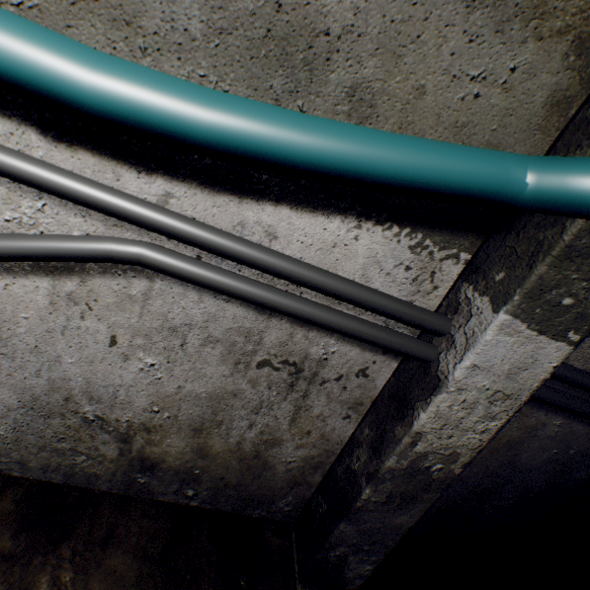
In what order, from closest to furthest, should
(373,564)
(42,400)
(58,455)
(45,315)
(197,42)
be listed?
(197,42), (45,315), (42,400), (58,455), (373,564)

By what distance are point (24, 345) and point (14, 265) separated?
263 millimetres

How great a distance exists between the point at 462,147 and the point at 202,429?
1.18 meters

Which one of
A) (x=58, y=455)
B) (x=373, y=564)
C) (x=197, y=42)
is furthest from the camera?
(x=373, y=564)

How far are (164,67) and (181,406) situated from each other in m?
1.00

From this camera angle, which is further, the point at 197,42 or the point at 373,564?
the point at 373,564

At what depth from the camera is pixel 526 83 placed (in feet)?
2.46

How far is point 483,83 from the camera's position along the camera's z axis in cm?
74

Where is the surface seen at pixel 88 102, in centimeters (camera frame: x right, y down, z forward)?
(-38, -36, 57)

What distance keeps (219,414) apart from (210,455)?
0.69ft

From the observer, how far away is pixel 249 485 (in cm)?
132

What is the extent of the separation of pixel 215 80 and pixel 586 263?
96 cm

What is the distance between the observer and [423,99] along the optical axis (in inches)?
29.5

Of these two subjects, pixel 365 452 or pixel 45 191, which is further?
pixel 365 452

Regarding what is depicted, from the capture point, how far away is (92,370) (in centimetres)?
102

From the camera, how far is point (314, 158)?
0.65 m

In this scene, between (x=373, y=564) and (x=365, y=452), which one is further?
(x=373, y=564)

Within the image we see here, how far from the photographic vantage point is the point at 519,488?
1513 mm

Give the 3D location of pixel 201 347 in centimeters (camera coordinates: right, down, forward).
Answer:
(-30, 17, 102)

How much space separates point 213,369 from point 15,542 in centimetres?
83

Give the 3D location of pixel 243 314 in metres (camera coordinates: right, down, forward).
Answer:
(-0.16, 0.06, 0.98)

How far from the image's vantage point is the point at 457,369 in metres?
0.87

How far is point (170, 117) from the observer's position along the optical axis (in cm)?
58
